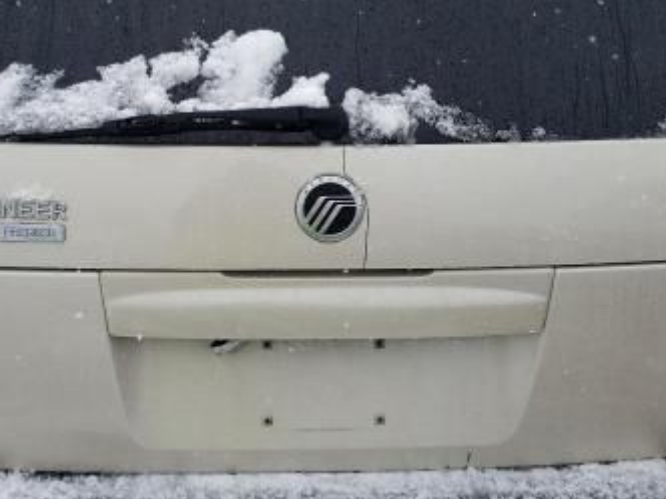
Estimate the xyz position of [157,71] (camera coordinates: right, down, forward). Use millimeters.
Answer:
(-333, -339, 1949)

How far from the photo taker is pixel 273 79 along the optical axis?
1956 millimetres

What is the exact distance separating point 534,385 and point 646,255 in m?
0.33

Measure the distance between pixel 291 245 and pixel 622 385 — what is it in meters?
0.74

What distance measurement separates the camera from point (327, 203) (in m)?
1.92

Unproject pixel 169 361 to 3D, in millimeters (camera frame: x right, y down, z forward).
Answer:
(-318, 218, 2010)

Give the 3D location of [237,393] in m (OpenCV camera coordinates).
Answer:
(-0.19, 0.28, 2.03)

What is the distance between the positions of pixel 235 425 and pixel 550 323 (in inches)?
25.4

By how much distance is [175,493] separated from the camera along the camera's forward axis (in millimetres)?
2036

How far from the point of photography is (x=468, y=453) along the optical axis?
2.12m

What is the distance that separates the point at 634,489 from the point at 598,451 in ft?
0.33

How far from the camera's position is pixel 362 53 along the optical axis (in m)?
1.99

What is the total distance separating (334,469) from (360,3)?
0.94m

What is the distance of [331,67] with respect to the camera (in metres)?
1.98

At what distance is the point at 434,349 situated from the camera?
2.04 meters

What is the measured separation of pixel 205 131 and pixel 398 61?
1.30 ft

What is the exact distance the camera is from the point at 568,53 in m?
2.05

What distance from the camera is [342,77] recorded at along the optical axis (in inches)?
77.5
